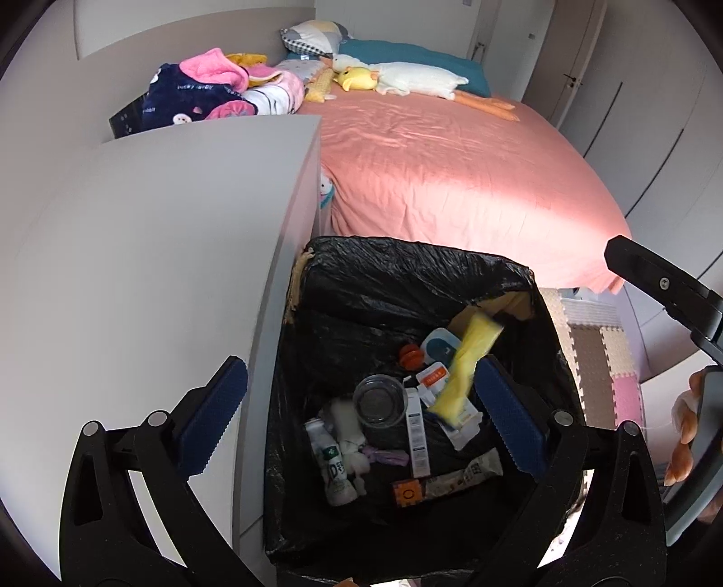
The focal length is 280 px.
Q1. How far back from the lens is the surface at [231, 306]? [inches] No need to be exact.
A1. 7 inches

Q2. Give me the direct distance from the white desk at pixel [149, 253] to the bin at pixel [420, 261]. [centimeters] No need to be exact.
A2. 31 centimeters

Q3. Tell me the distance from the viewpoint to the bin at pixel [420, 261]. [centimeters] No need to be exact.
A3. 35 centimeters

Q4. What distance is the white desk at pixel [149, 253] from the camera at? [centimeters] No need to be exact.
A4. 20 centimeters

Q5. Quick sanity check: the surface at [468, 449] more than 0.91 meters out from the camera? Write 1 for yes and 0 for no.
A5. 0

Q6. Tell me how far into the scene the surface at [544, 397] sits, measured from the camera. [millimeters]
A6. 281 millimeters

